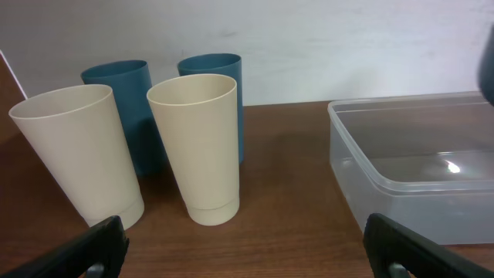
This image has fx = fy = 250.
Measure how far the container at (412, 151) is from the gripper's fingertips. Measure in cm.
About 39.6 centimetres.
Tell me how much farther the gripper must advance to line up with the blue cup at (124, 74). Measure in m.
About 0.257 metres, forward only.
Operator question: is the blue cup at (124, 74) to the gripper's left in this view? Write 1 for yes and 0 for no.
1
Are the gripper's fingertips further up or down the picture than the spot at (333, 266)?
In the picture, the gripper's fingertips appear further up.
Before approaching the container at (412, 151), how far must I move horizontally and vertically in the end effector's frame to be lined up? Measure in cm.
Move 26.0 centimetres to the right and 11.8 centimetres down.
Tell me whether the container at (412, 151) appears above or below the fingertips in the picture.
The container at (412, 151) appears above the fingertips in the picture.
